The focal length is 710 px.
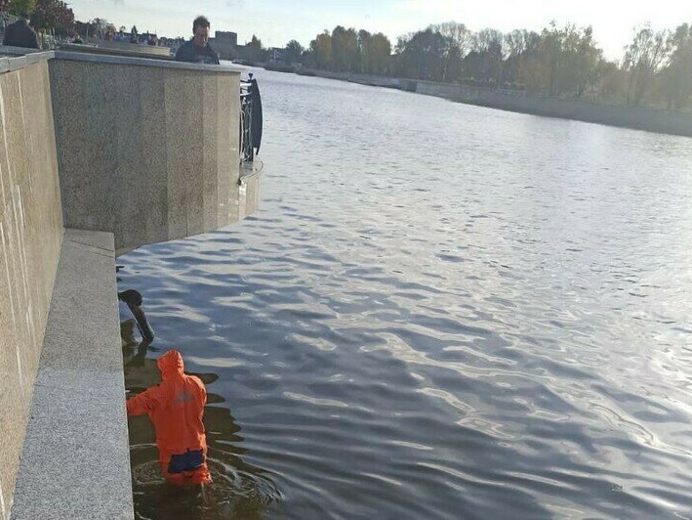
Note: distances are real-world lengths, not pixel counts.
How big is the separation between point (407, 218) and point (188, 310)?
8167 mm

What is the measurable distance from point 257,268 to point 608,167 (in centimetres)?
2576

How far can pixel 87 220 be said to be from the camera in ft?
25.3

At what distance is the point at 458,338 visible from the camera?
9.89 metres

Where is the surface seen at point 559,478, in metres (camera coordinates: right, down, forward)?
(2.04, 2.08, 6.79)

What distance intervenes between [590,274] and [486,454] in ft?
25.0

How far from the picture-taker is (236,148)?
382 inches

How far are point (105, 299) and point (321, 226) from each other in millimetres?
9963

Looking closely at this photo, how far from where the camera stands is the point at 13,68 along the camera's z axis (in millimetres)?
4169

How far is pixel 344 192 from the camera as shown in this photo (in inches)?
797

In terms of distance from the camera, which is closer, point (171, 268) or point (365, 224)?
point (171, 268)

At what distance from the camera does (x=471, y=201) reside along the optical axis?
67.8 ft

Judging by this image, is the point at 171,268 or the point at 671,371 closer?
the point at 671,371

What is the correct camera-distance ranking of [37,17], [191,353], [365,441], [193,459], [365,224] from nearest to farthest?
[193,459], [365,441], [191,353], [365,224], [37,17]

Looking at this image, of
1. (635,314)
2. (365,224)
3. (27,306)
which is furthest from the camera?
(365,224)

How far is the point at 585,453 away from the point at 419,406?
1.79m

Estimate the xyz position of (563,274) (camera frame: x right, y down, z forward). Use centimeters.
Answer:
(413, 27, 1351)

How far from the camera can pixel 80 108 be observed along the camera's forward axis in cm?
735

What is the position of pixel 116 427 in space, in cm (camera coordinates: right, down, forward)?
(-140, 102, 432)

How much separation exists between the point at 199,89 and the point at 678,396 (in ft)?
22.5

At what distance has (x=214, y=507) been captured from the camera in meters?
5.75

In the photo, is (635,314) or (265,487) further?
(635,314)

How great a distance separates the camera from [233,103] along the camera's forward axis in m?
9.43
